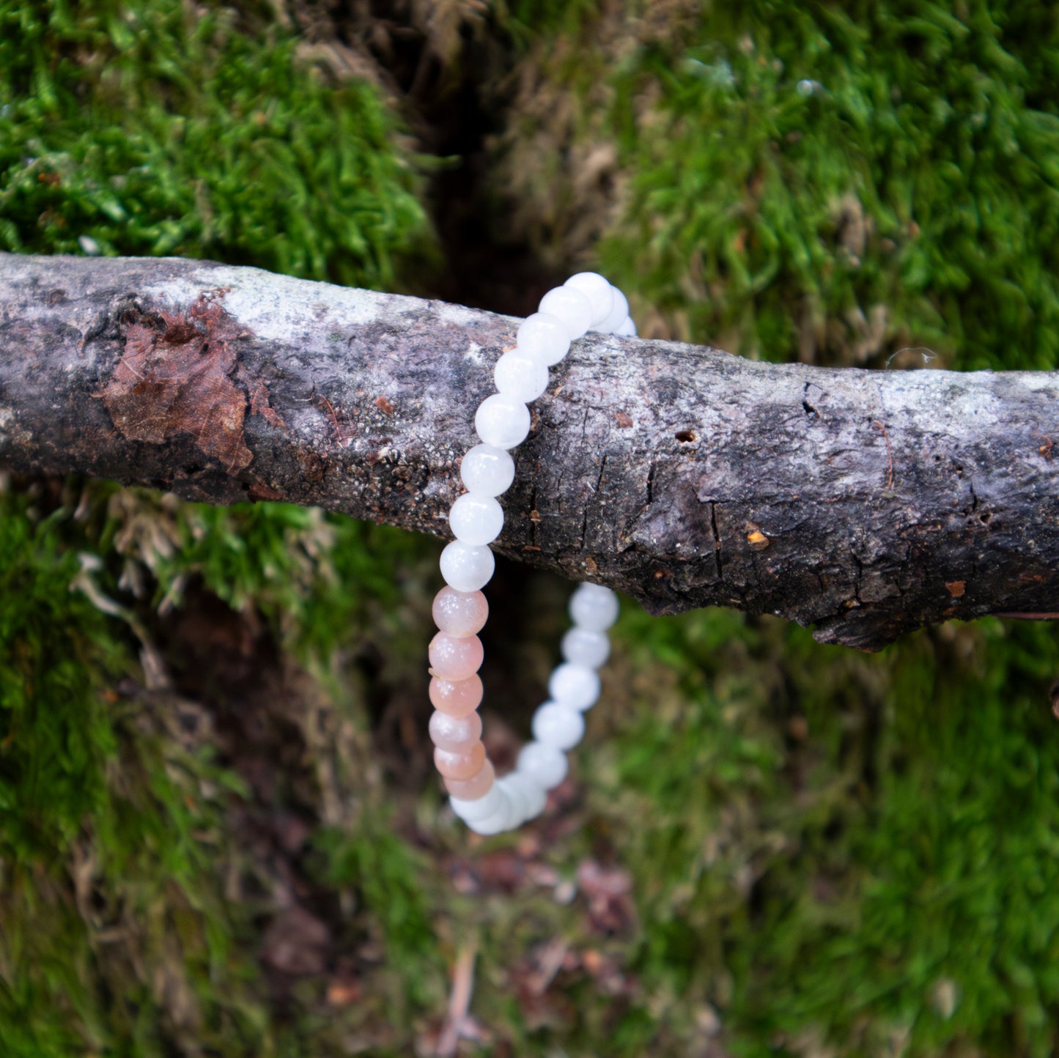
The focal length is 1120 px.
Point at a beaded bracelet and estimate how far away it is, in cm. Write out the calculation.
Position in the image: (476, 573)
Opposite edges: (488, 831), (547, 294)
Span in the image = √((547 - 488)² + (831 - 294)²) = 540 px
Physical span ≈ 6.8 cm
Depth = focal length · physical span / span in the image = 1120 · 6.8 / 540 = 14.1 cm
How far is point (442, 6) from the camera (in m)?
0.178
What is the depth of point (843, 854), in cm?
18.5
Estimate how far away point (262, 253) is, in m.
0.163
